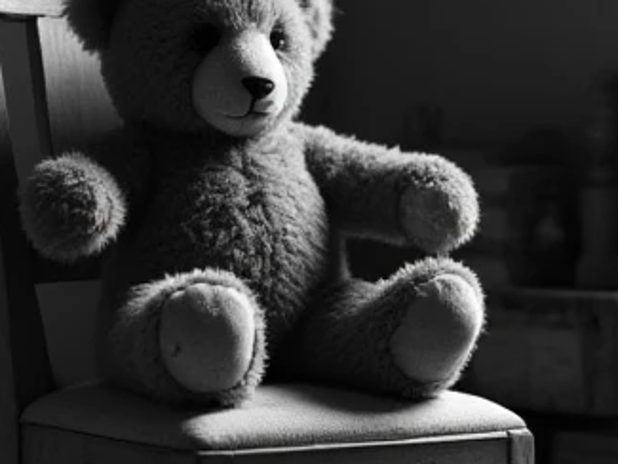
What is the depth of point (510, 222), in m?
3.758
